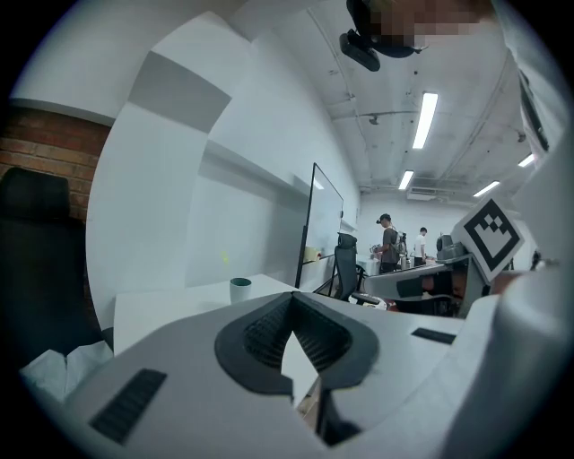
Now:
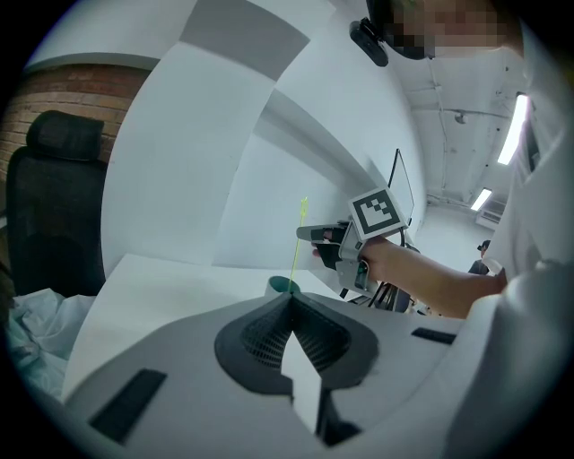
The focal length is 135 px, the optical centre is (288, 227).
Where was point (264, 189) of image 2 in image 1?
[211, 218]
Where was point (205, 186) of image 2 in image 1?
[170, 227]
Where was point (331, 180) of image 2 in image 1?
[265, 198]
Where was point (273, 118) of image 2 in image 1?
[211, 159]
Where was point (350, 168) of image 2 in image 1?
[279, 184]
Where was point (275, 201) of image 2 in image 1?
[223, 225]
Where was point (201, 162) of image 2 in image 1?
[163, 210]
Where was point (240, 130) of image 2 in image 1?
[188, 180]
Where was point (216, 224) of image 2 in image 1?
[183, 254]
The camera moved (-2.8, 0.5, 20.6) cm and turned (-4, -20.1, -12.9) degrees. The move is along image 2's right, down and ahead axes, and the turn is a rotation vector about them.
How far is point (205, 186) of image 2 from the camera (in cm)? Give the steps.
Match in image 1: (170, 227)
Lens distortion: too large to triangulate
Depth by eye ≈ 36.6 cm
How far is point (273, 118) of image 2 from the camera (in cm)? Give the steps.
Match in image 1: (211, 159)
Lens distortion: too large to triangulate
Depth by eye ≈ 55.5 cm
